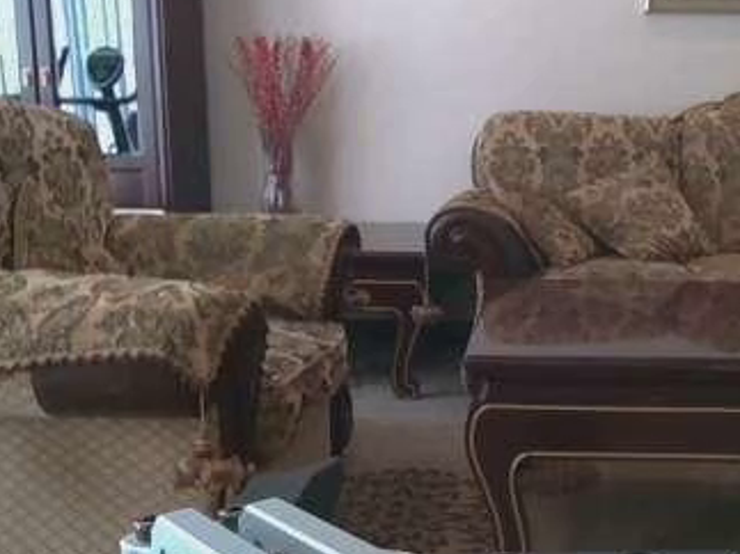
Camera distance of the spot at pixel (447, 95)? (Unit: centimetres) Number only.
361.8
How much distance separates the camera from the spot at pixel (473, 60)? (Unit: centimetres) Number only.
357.6
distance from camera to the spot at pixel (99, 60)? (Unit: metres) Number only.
3.495
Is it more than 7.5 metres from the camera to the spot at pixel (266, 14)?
No.
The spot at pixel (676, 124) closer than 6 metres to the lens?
Yes.
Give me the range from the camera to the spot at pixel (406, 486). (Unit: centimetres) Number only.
232.9
